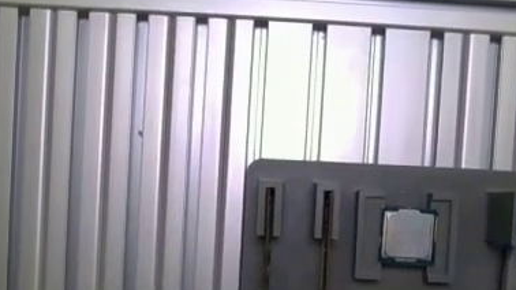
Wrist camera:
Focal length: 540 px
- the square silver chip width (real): 32 mm
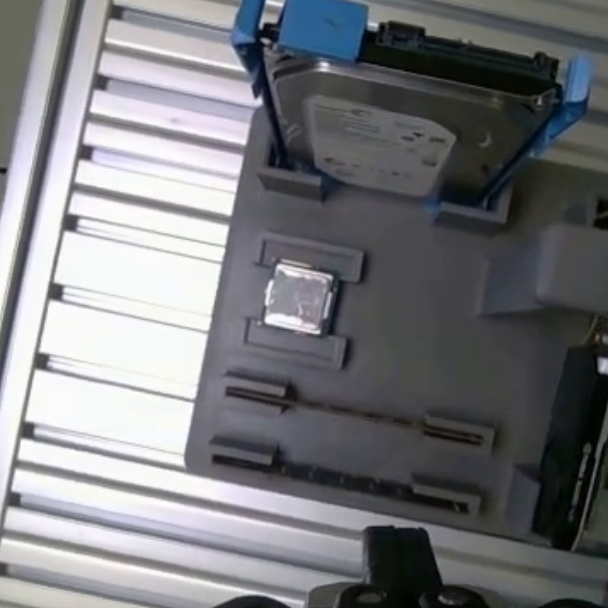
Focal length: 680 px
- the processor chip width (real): 35 mm
